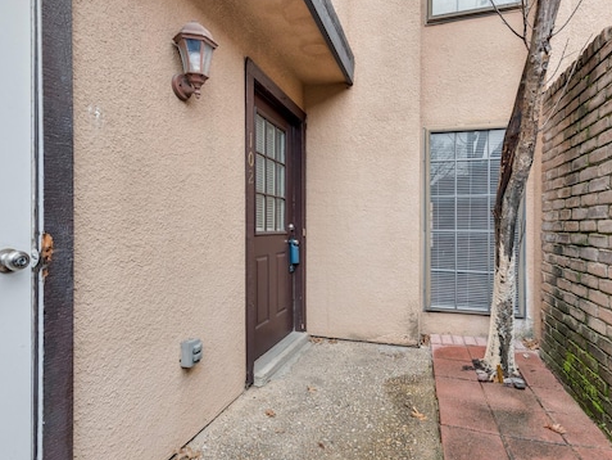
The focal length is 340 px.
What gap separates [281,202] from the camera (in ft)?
11.0

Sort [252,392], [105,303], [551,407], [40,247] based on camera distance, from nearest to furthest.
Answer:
[40,247], [105,303], [551,407], [252,392]

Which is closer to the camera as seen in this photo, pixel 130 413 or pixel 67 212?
pixel 67 212

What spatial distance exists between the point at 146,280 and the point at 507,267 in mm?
2259

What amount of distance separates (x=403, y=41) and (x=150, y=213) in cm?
291

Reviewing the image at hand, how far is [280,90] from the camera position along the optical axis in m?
3.01

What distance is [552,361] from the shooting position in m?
2.48

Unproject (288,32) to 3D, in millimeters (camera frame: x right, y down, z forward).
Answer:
(-125, -1504, 2638)

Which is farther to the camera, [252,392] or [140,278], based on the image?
[252,392]

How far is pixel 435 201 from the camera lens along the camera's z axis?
3.45 m

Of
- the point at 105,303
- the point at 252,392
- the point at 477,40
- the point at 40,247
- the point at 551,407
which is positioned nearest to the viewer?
the point at 40,247

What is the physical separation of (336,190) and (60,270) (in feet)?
8.45

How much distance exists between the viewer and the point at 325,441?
1.93 m

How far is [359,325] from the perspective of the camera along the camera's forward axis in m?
3.45

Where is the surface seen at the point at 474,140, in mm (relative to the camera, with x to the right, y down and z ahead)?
(1697, -898, 3314)

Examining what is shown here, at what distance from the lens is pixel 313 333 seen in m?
3.60

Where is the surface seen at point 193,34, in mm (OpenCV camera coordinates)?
(-548, -968, 1751)

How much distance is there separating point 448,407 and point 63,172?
2348 millimetres

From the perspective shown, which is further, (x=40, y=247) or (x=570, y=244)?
(x=570, y=244)

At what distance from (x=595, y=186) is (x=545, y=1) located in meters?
1.15

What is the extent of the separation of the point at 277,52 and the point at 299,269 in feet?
6.63

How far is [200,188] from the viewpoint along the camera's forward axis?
2035 mm

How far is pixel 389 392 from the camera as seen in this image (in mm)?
2426
